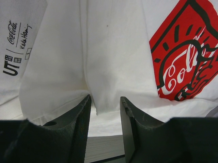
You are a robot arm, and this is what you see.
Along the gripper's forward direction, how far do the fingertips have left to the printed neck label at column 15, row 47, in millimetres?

approximately 6 millimetres

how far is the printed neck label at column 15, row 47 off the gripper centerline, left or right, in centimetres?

6.9 centimetres left

